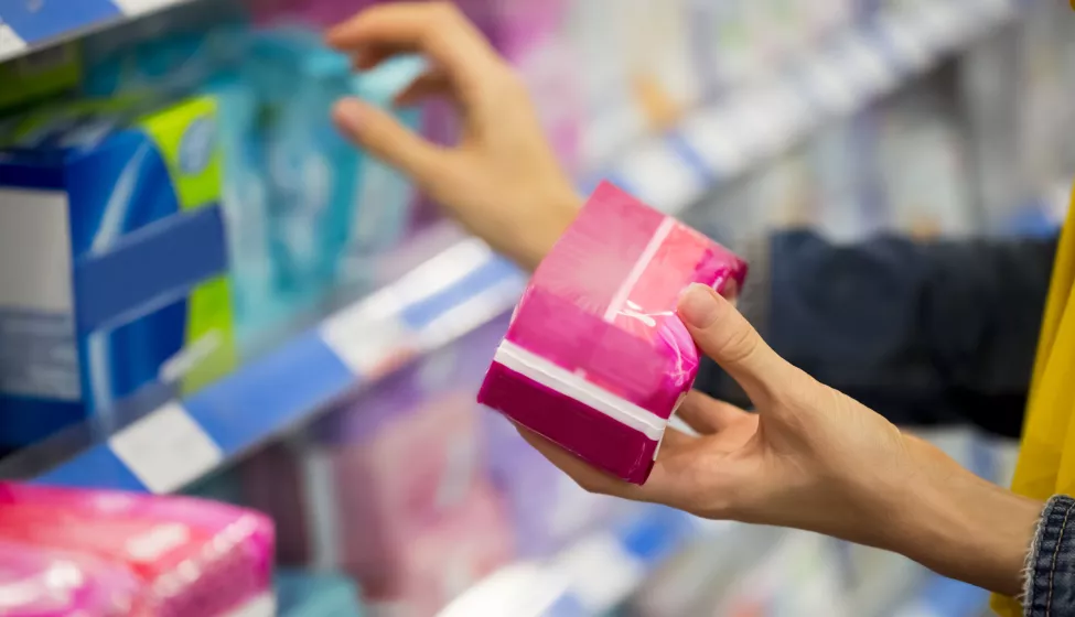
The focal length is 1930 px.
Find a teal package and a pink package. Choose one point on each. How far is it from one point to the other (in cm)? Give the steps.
Teal package: pixel (304, 162), depth ≈ 106.1 cm
Pink package: pixel (609, 333), depth ≈ 76.4 cm
Offset across the image ≈ 18.0 cm
Depth offset = 106.1 - 76.4 = 29.7 cm
Distance = √(offset across the image² + depth offset²) = √(18.0² + 29.7²) = 34.7 cm
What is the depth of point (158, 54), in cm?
99.5
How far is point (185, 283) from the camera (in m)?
0.94
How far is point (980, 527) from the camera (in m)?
0.80
